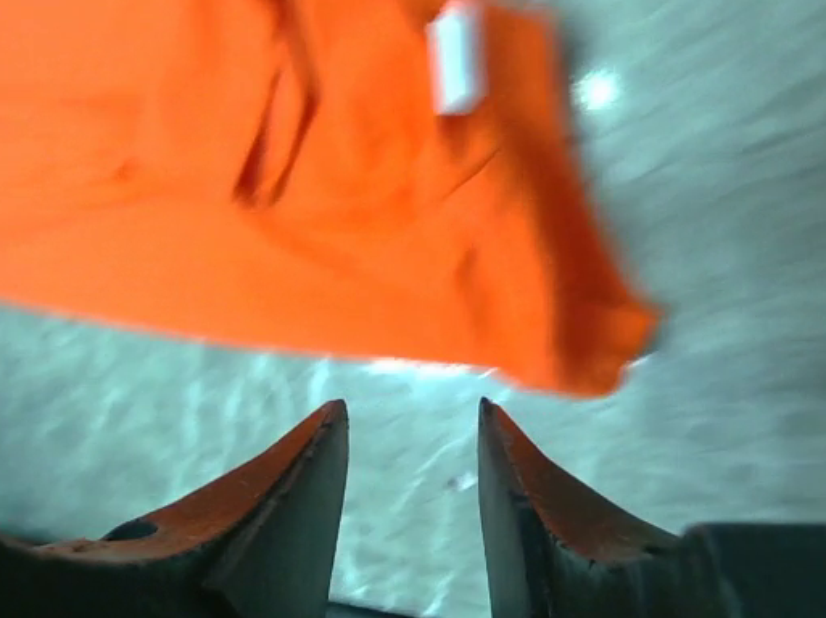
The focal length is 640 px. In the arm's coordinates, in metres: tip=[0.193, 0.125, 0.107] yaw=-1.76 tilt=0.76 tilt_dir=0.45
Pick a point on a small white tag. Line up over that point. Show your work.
Small white tag: at (454, 44)
Spot straight below the gripper: (526, 340)
Error right in the picture: about -0.021 m
Error up in the picture: about 0.090 m
Picture right, in the arm's axes = (cos(yaw), sin(yaw)) = (cos(-1.76), sin(-1.76)) = (-0.188, -0.982)
Picture up, in the arm's axes = (-sin(yaw), cos(yaw)) = (0.982, -0.188)
Move = error right * picture right + error up * picture up = -0.021 * (-0.188, -0.982) + 0.090 * (0.982, -0.188) = (0.092, 0.004) m
Goal = tip + move = (0.193, 0.125) + (0.092, 0.004) = (0.285, 0.129) m
Distance to move = sqrt(0.092^2 + 0.004^2) = 0.092 m
Lined up to begin with (within 0.02 m)? 0.092 >= 0.02, so no
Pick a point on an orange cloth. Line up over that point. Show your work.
Orange cloth: at (197, 147)
Spot straight below the gripper: (526, 340)
Error right in the picture: about -0.147 m
Error up in the picture: about 0.062 m
Picture right, in the arm's axes = (cos(yaw), sin(yaw)) = (cos(-1.76), sin(-1.76)) = (-0.188, -0.982)
Picture up, in the arm's axes = (-sin(yaw), cos(yaw)) = (0.982, -0.188)
Move = error right * picture right + error up * picture up = -0.147 * (-0.188, -0.982) + 0.062 * (0.982, -0.188) = (0.089, 0.133) m
Goal = tip + move = (0.193, 0.125) + (0.089, 0.133) = (0.282, 0.258) m
Distance to move = sqrt(0.089^2 + 0.133^2) = 0.160 m
Lined up to begin with (within 0.02 m)? 0.160 >= 0.02, so no
